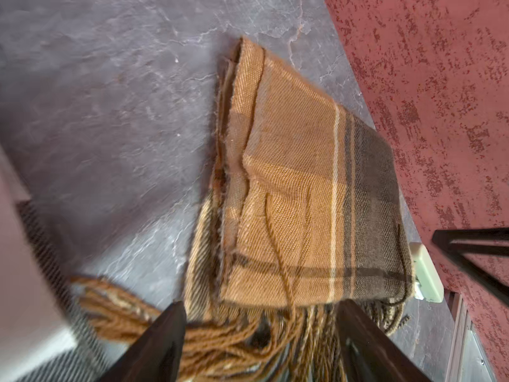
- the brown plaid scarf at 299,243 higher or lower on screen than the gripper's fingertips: higher
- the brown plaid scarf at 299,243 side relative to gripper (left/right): right
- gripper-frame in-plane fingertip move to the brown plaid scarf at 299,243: right by 1.3 in; down by 1.7 in
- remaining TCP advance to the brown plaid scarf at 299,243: 3.6 in
